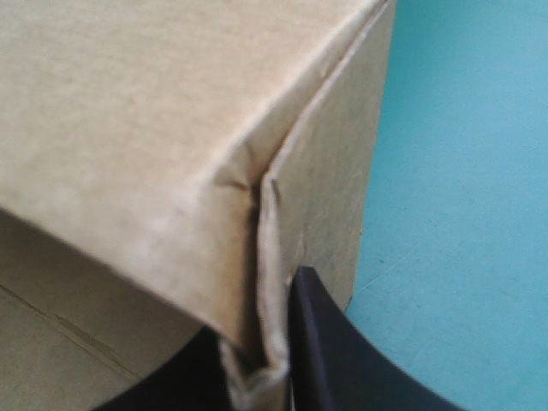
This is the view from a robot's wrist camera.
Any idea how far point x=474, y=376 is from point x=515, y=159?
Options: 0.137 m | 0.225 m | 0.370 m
0.137 m

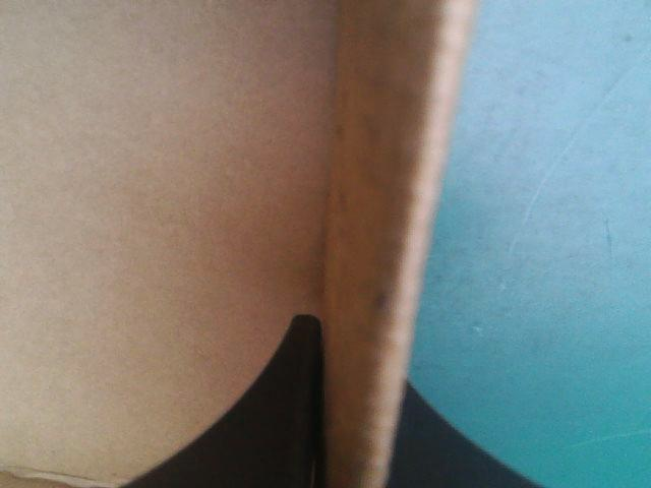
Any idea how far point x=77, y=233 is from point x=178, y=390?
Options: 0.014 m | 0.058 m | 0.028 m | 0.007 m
0.058 m

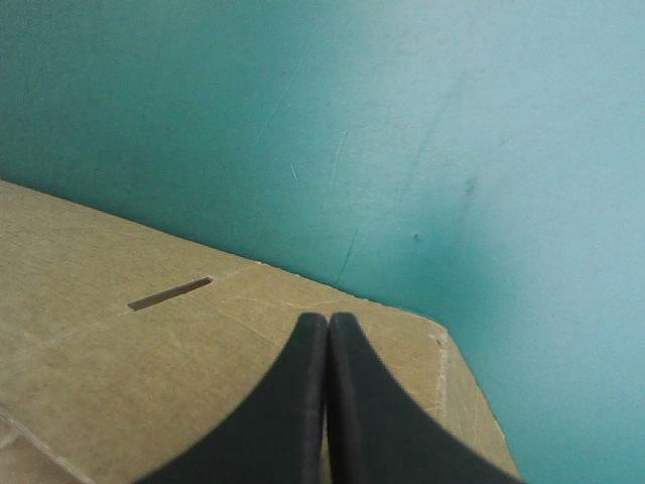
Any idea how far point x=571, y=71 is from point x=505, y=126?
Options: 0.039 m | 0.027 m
0.039 m

